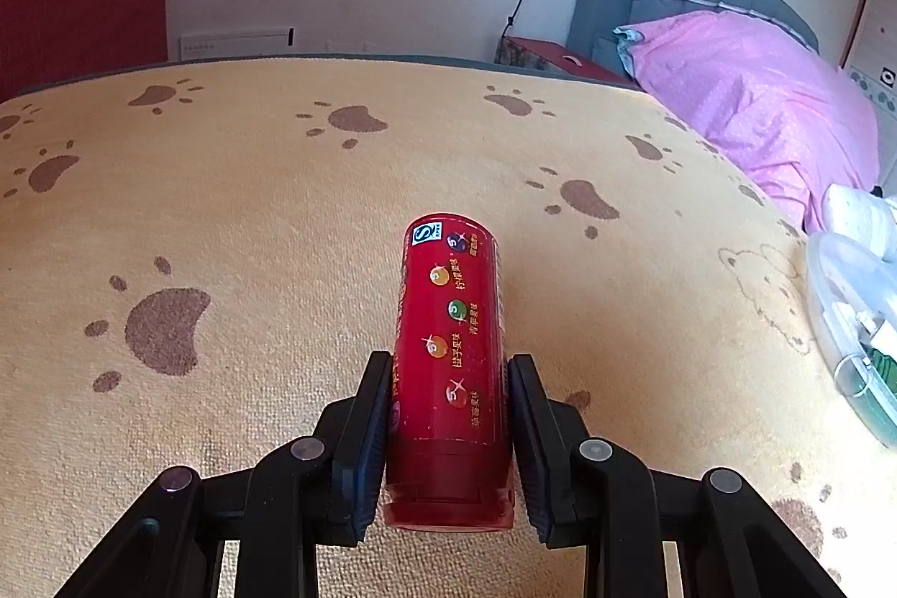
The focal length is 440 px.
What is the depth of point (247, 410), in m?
0.135
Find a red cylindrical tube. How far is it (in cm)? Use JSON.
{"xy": [449, 442], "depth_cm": 9.1}
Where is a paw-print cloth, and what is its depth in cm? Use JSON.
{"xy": [137, 276], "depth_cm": 16.3}
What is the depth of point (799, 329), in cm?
22.8
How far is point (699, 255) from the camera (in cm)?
26.3
